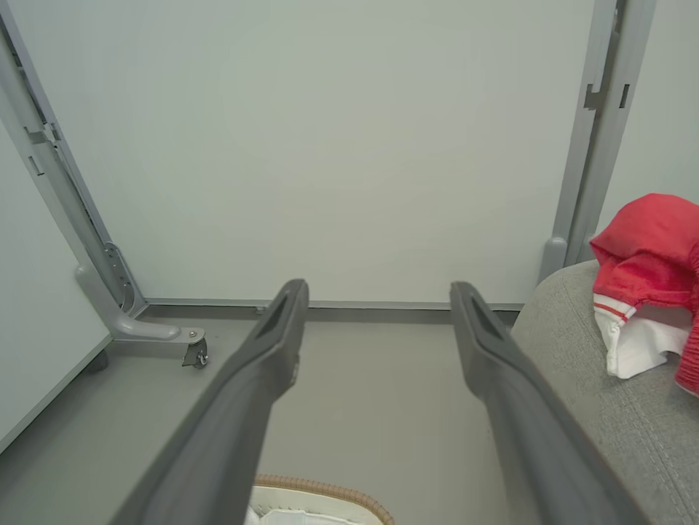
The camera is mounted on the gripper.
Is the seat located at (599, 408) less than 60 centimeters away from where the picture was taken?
Yes
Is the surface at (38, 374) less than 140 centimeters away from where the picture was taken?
Yes
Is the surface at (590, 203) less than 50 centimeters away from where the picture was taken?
No
